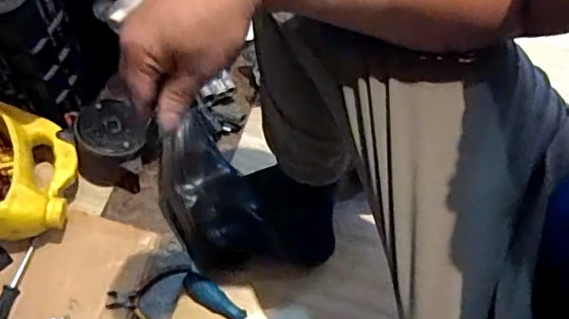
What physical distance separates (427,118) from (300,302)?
42.2 centimetres

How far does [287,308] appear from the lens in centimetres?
77.4

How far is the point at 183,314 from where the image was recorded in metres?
0.751

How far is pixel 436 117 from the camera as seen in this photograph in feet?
1.449

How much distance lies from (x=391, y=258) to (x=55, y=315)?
49.5cm

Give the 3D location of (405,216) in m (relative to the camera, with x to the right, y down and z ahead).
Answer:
(0.094, 0.044, 0.430)

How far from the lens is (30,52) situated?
27.65 inches

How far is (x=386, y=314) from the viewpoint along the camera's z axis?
2.531ft

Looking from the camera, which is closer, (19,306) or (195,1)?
(195,1)

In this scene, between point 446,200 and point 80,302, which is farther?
point 80,302

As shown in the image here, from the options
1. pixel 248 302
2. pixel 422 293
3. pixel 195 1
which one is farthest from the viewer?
pixel 248 302

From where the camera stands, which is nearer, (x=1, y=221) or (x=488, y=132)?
(x=488, y=132)

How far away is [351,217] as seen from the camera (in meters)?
0.841

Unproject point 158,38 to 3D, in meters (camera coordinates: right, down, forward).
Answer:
(-0.081, -0.078, 0.360)

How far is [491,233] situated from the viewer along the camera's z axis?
41.7 centimetres

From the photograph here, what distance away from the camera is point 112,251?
767mm

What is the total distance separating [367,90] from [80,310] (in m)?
0.505

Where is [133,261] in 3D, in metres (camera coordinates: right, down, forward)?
(-0.209, 0.142, 0.766)

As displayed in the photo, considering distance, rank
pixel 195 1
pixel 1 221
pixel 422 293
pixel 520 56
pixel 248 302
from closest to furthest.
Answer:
pixel 195 1 → pixel 422 293 → pixel 520 56 → pixel 1 221 → pixel 248 302

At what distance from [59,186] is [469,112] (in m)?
0.552

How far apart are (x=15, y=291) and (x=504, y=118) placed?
629mm

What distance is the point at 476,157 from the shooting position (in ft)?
1.429

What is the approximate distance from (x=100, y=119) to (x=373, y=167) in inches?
19.62
